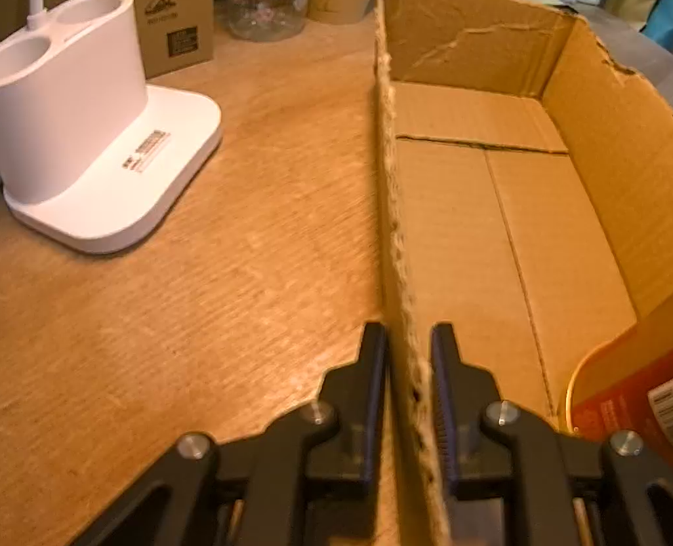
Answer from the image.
- viewer distance to the shallow brown corrugated cardboard box at (475, 233): 16 cm
- camera-to-spot at (473, 380) distance: 9 cm
- greater camera distance (the spot at (444, 238), the spot at (209, 396)): the spot at (444, 238)
- camera depth of the spot at (505, 284): 15 cm
- the spot at (498, 331) depth value: 14 cm
- distance from camera to the spot at (632, 280): 14 cm
- distance from camera to the spot at (113, 322): 13 cm
